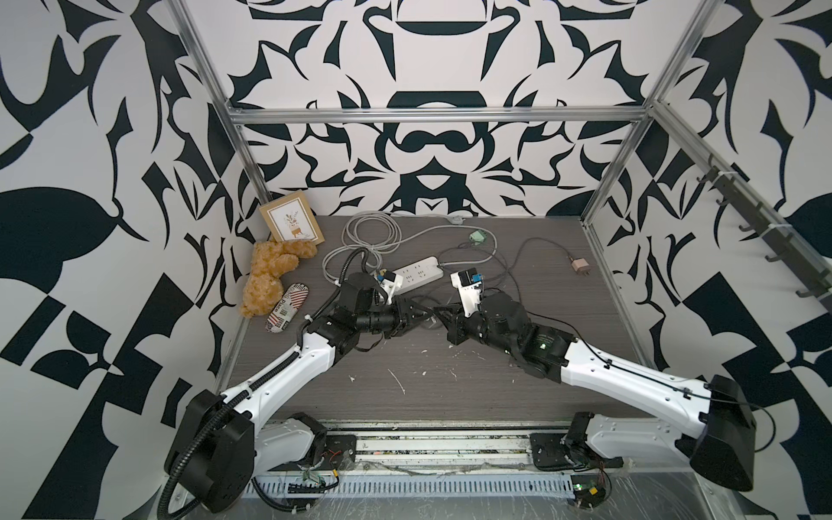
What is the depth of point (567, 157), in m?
1.077
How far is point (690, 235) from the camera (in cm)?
80.8
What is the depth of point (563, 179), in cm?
113.8
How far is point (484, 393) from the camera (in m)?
0.847
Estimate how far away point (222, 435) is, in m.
0.469
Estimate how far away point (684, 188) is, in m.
0.830
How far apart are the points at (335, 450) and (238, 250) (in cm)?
64.6
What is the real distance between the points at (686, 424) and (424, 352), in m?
0.586
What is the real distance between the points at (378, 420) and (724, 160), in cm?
99.2
